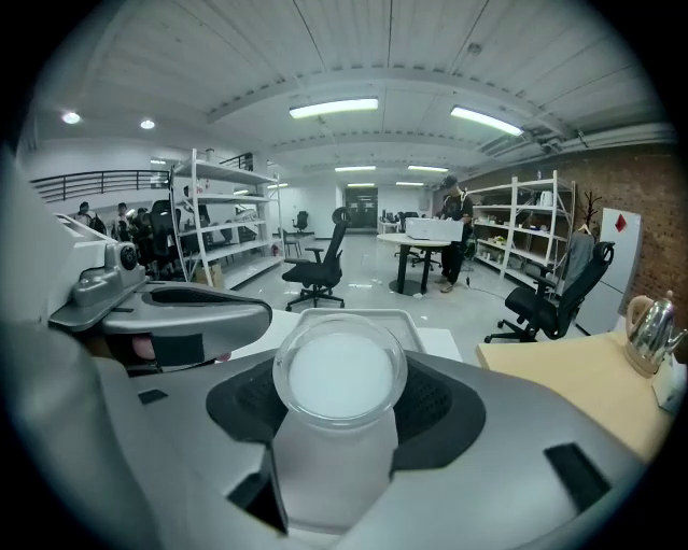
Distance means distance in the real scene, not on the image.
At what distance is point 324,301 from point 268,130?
3.474 m

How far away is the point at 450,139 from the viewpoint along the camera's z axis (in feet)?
8.311

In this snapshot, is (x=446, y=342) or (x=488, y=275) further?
(x=488, y=275)

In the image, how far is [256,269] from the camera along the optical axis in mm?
2687

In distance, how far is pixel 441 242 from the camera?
1.705 m

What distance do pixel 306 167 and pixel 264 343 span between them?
20.118 ft

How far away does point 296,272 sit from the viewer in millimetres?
1615

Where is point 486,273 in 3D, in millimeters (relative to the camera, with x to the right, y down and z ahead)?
(2909, -8, 2710)

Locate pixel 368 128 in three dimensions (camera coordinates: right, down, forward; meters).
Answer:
(0.515, -2.999, 2.621)

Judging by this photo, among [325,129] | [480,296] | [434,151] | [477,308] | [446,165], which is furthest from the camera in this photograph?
[446,165]

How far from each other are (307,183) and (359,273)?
173.37 inches

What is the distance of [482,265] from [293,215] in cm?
623.3

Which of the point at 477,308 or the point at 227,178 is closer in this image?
the point at 477,308

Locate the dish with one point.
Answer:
(341, 375)

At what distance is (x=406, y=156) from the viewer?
3.981m

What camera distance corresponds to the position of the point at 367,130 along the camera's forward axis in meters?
2.715

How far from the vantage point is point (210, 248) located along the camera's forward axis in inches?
91.62

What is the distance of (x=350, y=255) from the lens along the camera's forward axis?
4.080 metres
